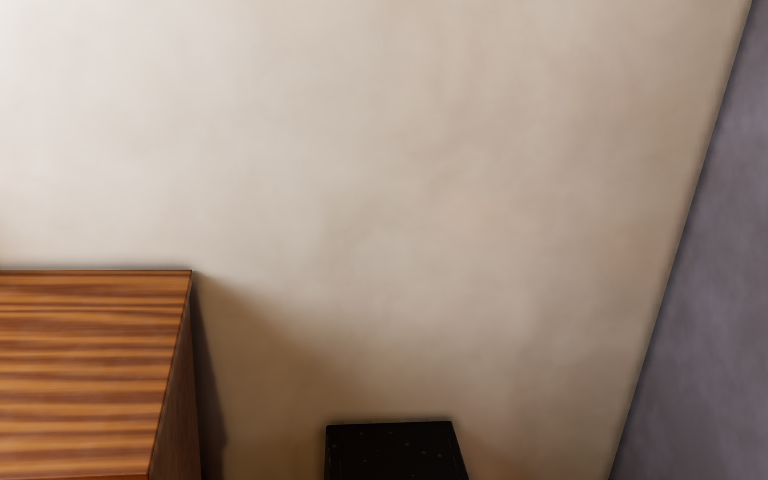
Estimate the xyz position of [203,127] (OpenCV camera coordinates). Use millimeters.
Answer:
(-381, -237, 1493)

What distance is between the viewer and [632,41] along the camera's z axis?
4.998 ft

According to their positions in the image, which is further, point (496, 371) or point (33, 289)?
point (496, 371)

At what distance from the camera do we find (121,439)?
3.791 feet

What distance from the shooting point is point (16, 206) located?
59.95 inches

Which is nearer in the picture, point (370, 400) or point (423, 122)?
point (423, 122)

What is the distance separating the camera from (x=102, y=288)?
154.4cm

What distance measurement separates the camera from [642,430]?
1969 millimetres

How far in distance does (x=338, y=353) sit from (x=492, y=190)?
575mm

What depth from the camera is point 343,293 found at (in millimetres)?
1733

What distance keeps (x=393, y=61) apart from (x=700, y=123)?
0.737 m

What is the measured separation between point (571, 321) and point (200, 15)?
3.862 ft

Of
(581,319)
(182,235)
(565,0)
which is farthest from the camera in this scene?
(581,319)

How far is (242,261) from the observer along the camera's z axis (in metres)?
1.656

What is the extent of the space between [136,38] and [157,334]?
1.923 ft

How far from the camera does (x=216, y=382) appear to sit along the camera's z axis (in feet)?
5.943

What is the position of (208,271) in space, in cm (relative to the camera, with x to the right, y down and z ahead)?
(-41.1, 7.4, 165.7)

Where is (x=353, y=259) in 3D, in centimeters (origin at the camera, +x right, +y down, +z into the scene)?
(-7.3, 4.7, 169.1)

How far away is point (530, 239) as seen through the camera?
5.669 feet

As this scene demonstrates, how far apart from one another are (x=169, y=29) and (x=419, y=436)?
1190mm

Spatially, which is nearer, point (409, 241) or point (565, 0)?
point (565, 0)

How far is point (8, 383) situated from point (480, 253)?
104.2cm

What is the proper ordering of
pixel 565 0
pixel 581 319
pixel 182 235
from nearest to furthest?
pixel 565 0, pixel 182 235, pixel 581 319
